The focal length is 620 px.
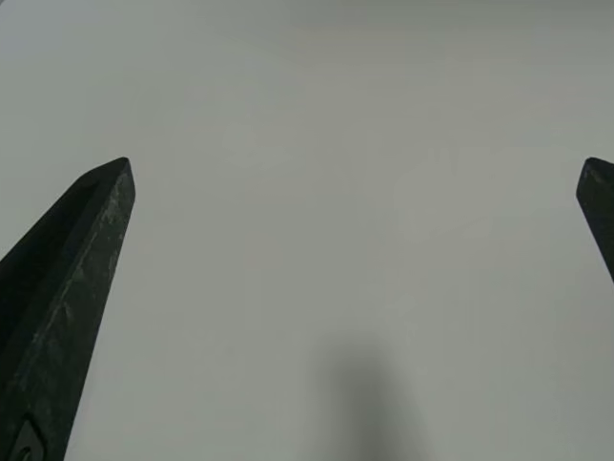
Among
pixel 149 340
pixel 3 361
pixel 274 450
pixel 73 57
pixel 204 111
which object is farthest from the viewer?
pixel 73 57

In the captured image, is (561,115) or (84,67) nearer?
(561,115)

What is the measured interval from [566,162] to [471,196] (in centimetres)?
5.2

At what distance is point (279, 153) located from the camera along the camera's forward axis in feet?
1.05

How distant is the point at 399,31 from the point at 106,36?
7.90 inches

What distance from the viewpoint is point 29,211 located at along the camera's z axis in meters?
0.31

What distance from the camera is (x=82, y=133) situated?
1.131 ft

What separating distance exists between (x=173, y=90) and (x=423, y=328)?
0.21m

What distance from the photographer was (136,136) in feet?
1.11

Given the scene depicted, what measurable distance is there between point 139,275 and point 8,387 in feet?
0.68

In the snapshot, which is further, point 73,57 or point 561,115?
point 73,57

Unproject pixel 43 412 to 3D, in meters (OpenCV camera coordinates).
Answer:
(-0.034, 0.023, 0.080)

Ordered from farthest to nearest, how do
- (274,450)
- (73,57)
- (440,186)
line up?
(73,57)
(440,186)
(274,450)

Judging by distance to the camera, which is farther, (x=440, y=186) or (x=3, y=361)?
(x=440, y=186)

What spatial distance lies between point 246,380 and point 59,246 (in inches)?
6.09

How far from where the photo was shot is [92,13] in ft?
1.44

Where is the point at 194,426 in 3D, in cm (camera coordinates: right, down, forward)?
(-4.1, 7.0, 22.8)

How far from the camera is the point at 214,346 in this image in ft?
0.81

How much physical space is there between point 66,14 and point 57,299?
42.0cm

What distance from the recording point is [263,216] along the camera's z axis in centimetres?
29.1

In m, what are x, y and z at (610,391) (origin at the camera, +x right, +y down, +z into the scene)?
(0.107, 0.056, 0.222)

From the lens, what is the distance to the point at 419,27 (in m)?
0.39

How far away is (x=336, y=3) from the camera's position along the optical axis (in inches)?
16.35
